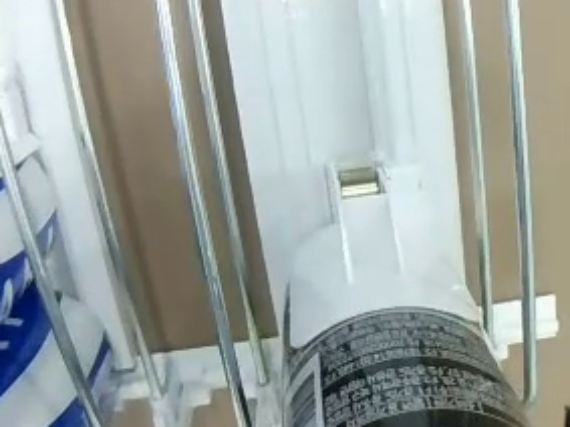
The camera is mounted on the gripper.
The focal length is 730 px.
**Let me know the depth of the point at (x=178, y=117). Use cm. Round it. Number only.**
22

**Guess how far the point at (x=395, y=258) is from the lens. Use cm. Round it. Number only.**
19

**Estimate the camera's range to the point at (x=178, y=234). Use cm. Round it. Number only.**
24

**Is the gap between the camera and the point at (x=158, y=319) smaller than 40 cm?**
yes

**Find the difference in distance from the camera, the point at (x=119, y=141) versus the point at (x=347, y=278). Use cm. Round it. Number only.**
4

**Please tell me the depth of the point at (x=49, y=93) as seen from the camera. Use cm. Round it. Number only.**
22

